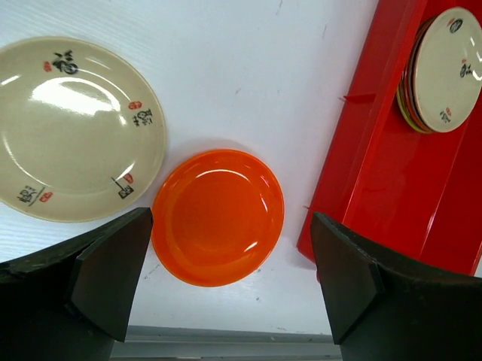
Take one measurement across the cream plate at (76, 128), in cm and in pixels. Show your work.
Physical span ≈ 15.2 cm
Opposite edges: (83, 41), (83, 221)
Span in pixels = 221 − 41 = 180 px
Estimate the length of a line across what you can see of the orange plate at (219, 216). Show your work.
Physical span ≈ 14.9 cm
Opposite edges: (216, 286), (219, 150)
Span in pixels = √((219 − 216)² + (286 − 150)²) = 136 px
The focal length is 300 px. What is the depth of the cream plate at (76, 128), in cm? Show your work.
Depth = focal length × physical span / span in pixels = 300 × 15.2 / 180 = 25.3 cm
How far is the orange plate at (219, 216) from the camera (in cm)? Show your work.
Depth = focal length × physical span / span in pixels = 300 × 14.9 / 136 = 32.9 cm
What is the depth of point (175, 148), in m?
0.297
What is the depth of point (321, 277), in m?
0.128
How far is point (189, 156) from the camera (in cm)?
30.4
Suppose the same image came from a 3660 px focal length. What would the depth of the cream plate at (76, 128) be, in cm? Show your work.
Depth = focal length × physical span / span in pixels = 3660 × 15.2 / 180 = 309.1 cm
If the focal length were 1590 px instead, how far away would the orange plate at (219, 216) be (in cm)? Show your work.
Depth = focal length × physical span / span in pixels = 1590 × 14.9 / 136 = 174.2 cm
